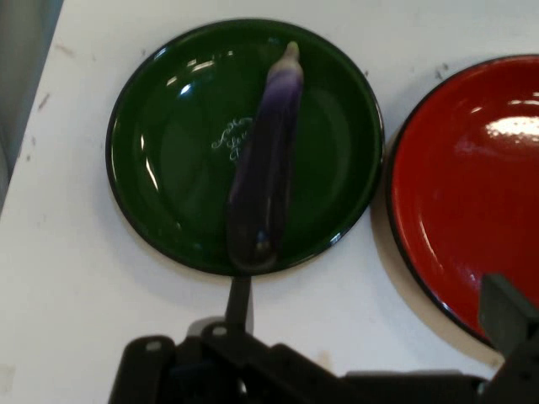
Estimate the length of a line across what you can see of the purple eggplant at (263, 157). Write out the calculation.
Physical size: about 4.2 cm
Edge pixels: (240, 153), (292, 162)
Size in the image = sqrt((292 - 240)^2 + (162 - 153)^2) = 53 px
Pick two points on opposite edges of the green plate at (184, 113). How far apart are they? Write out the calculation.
Physical size: about 22.1 cm
Edge pixels: (106, 160), (382, 132)
Size in the image = sqrt((382 - 106)^2 + (160 - 132)^2) = 277 px
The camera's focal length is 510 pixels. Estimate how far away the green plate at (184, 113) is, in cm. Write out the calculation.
Distance from the camera = focal length * physical size / size in the image = 510 * 22.1 / 277 = 40.7 cm
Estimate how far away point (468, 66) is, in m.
0.449
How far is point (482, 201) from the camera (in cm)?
40.4
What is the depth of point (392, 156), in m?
0.392
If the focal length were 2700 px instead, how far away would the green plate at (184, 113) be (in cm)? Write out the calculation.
Distance from the camera = focal length * physical size / size in the image = 2700 * 22.1 / 277 = 215.4 cm
